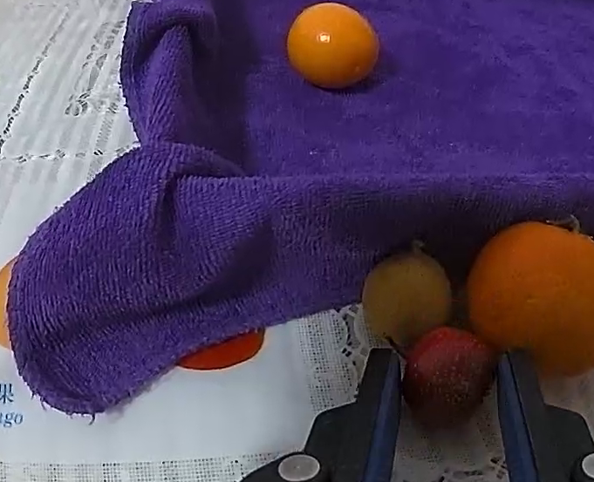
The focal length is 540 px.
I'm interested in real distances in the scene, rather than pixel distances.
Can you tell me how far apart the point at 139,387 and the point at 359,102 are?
129mm

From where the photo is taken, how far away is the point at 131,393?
12.6 cm

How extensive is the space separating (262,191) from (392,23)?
160 mm

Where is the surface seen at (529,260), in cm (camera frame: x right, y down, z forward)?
(5.4, 0.5, 11.7)

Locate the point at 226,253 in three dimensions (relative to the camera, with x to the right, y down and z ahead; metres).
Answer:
(-0.016, 0.003, 0.121)

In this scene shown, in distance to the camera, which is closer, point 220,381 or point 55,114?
point 220,381

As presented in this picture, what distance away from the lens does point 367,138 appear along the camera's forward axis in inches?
7.29

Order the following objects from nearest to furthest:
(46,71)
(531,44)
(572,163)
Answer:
(572,163), (46,71), (531,44)

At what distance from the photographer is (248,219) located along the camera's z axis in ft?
0.395

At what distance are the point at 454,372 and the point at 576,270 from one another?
0.123 feet

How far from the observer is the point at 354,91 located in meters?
0.202

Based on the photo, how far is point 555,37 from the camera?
24.8 centimetres

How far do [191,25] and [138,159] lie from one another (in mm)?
73

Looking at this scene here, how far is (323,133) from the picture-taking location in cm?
18.5

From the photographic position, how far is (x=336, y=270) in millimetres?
135

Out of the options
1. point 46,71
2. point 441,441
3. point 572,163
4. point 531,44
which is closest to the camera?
point 441,441

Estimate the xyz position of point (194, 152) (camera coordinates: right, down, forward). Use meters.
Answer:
(-0.025, -0.021, 0.127)

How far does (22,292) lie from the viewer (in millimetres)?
116

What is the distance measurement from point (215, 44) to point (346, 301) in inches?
4.16

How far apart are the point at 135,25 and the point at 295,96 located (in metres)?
0.068

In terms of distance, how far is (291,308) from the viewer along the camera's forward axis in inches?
5.52

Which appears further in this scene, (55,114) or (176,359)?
(55,114)

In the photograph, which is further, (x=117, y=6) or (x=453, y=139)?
(x=117, y=6)
